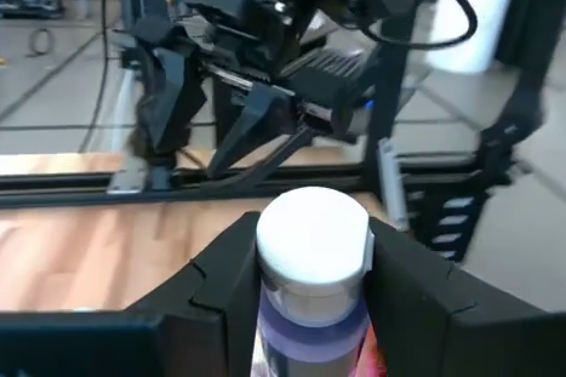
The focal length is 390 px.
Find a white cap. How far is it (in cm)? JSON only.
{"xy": [314, 236], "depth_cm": 8.9}
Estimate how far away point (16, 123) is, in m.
2.810
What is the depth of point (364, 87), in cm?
60.6
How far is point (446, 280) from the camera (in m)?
0.068
